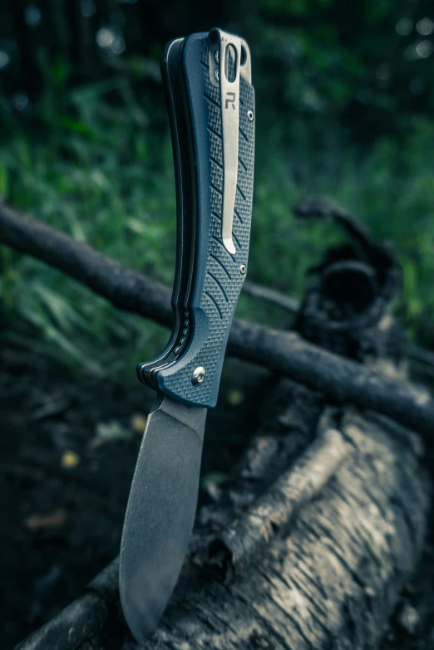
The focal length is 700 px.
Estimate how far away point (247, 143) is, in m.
0.222
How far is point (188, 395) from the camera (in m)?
0.226
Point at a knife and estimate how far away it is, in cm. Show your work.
Pixel: (194, 307)
Edges: (140, 639), (228, 33)
Apparent size = sqrt((228 - 140)^2 + (639 - 33)^2) = 612 px
Real size: about 19.3 cm
Distance = focal length * real size / apparent size = 700 * 19.3 / 612 = 22.1 cm
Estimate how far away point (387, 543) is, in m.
0.289
